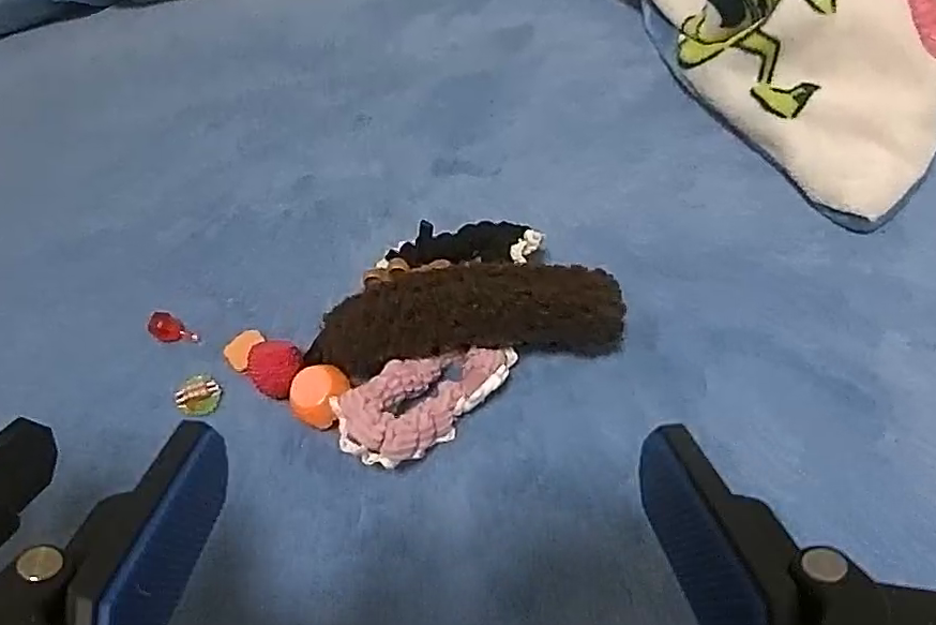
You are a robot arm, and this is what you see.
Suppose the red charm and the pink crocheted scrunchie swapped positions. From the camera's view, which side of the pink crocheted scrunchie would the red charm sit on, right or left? right
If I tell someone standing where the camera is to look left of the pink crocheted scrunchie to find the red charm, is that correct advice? yes
